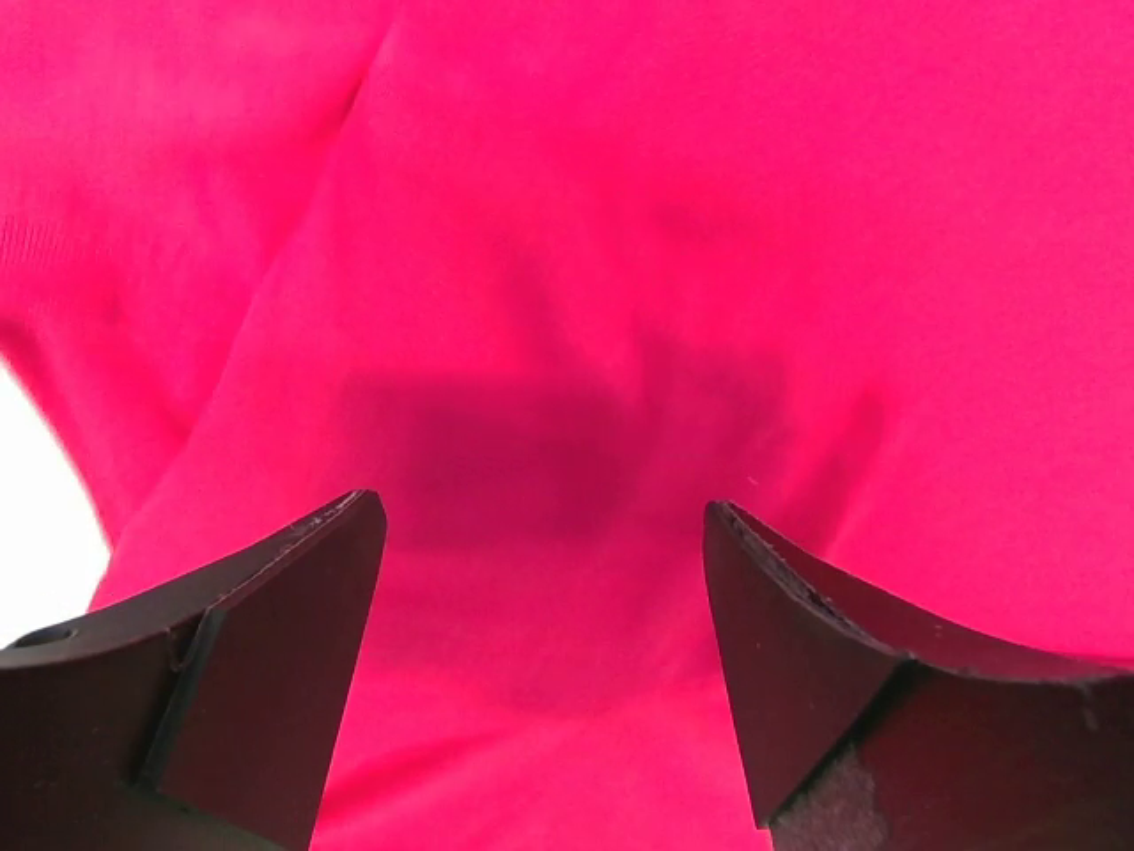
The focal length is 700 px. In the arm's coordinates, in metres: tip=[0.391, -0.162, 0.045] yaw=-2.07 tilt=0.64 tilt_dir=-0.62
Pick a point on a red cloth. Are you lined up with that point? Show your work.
Red cloth: at (557, 273)
Where the gripper would land if it went straight down: (536, 481)
Offset right in the image ≈ 0.005 m
Offset up in the image ≈ 0.049 m
Image right, in the arm's axes = (cos(yaw), sin(yaw)) = (cos(-2.07), sin(-2.07)) = (-0.479, -0.878)
Image up, in the arm's axes = (-sin(yaw), cos(yaw)) = (0.878, -0.479)
Move = offset right × image right + offset up × image up = 0.005 × (-0.479, -0.878) + 0.049 × (0.878, -0.479) = (0.041, -0.028) m
New position = tip + move = (0.391, -0.162) + (0.041, -0.028) = (0.432, -0.190) m
Distance to move = √(0.041² + (-0.028)²) = 0.050 m
Lined up (within 0.02 m)? 0.050 ≥ 0.02, so no
